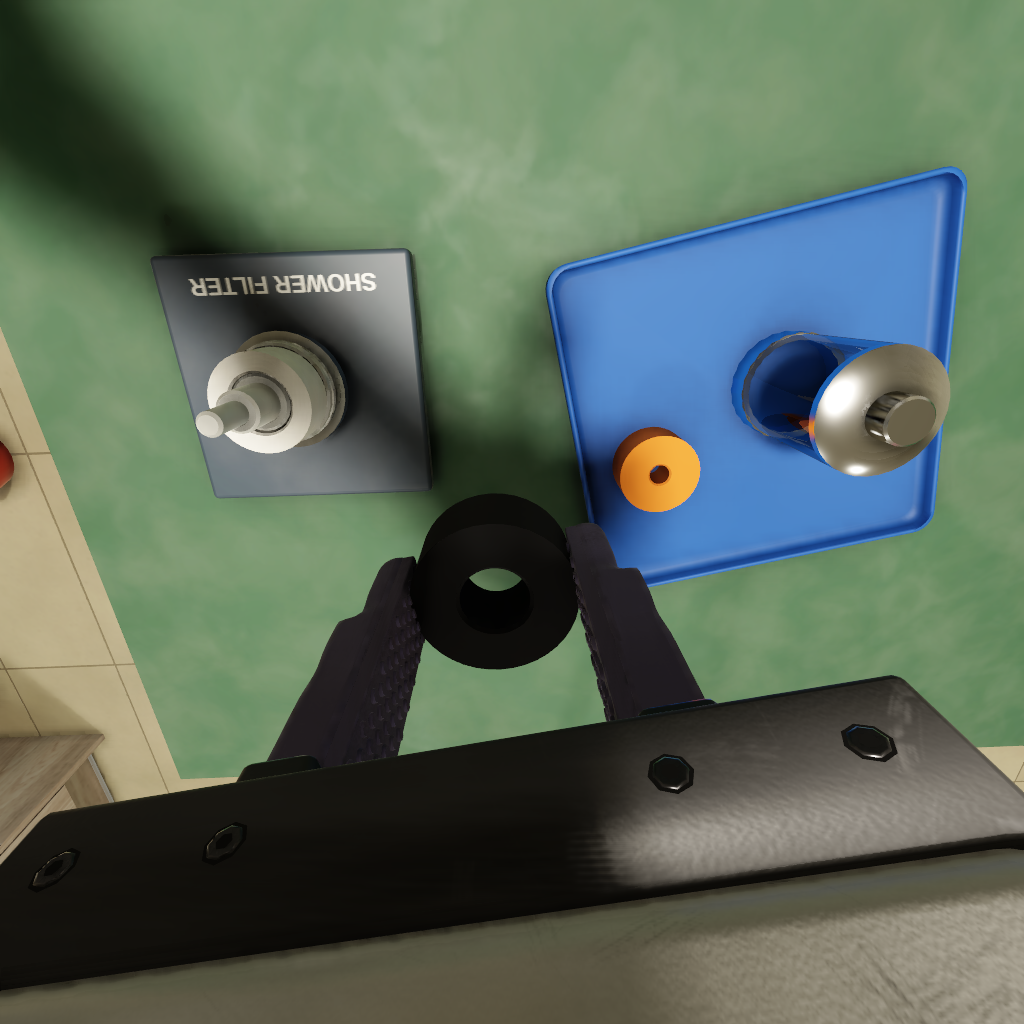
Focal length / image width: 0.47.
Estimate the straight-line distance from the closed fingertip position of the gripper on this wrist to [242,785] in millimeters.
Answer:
94

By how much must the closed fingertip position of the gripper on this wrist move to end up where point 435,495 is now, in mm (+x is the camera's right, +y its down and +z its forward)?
(-43, -28, 166)

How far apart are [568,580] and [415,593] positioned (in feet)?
0.13

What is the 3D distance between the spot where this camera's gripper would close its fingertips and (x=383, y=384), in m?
0.17

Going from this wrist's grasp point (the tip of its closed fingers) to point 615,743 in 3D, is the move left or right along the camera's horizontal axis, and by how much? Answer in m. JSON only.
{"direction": "right", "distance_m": 0.017}

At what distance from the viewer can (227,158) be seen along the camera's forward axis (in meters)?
0.25

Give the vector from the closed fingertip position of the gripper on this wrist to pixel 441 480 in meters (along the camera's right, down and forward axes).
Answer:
(-0.039, -0.037, 0.162)

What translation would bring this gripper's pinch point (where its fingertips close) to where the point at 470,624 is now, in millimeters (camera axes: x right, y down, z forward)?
(-7, 14, -13)

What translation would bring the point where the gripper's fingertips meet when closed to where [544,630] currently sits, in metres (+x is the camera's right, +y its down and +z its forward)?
(0.014, 0.015, -0.012)

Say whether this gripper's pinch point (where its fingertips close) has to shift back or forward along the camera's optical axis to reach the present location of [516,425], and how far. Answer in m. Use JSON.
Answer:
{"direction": "forward", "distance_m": 0.150}

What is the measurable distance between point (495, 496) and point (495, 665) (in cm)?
4.8

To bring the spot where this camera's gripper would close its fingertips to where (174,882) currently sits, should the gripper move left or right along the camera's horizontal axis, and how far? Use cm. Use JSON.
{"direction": "left", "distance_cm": 3.1}

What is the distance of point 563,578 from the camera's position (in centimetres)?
13.3

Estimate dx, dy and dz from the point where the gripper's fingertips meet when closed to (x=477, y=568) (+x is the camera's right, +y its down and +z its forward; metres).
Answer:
(-0.004, -0.003, -0.020)

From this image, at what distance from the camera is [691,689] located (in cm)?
8.1

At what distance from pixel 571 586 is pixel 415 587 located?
41mm

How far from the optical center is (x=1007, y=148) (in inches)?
9.92

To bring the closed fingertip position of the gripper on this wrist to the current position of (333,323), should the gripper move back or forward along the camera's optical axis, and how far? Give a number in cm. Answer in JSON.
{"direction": "forward", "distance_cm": 11.2}

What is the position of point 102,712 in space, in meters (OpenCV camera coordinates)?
(-1.176, 0.576, 1.451)

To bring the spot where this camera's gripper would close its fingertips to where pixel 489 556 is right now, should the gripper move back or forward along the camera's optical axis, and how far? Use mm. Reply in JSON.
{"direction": "back", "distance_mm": 21}
